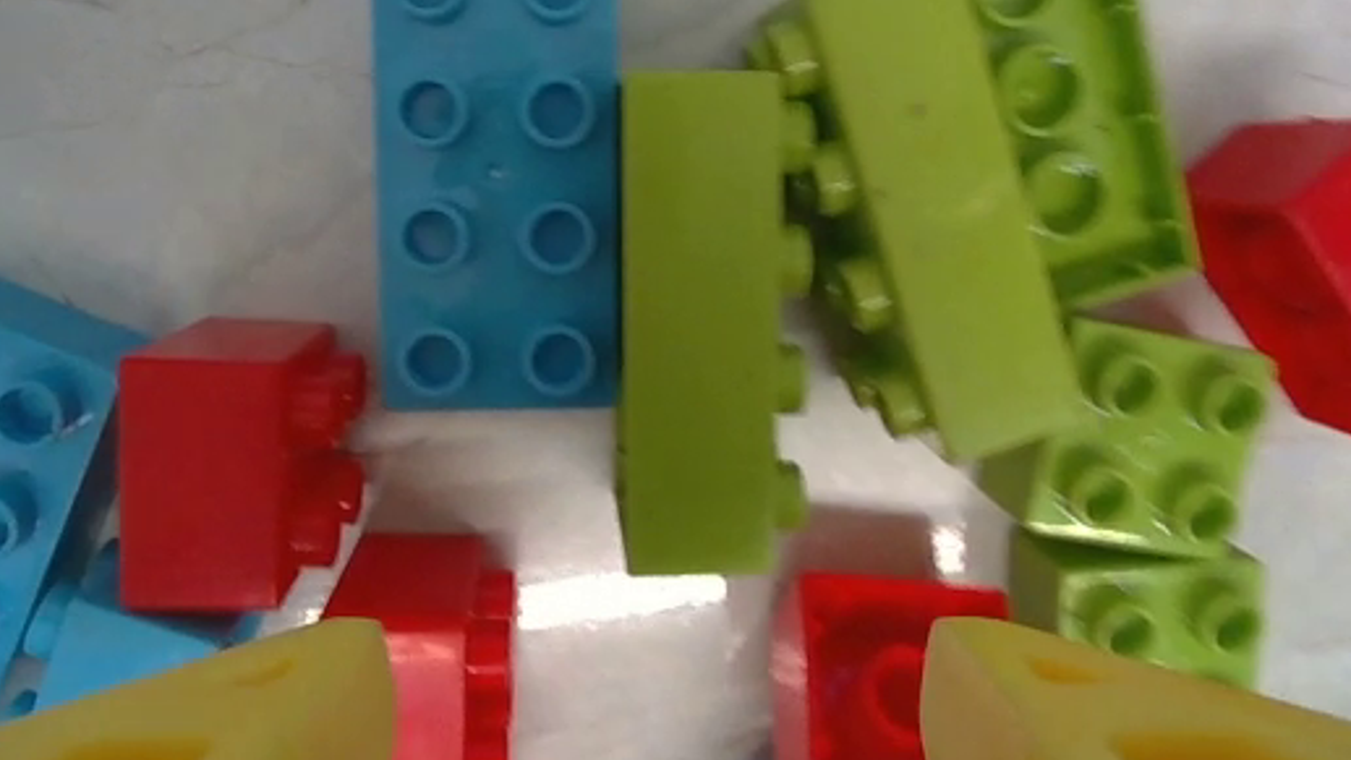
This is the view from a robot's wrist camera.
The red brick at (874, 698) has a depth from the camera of 142 millimeters.
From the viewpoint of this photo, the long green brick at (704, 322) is 126 millimeters away.
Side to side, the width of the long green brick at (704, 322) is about 19 millimeters.
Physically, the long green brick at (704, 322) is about 63 millimeters in length.
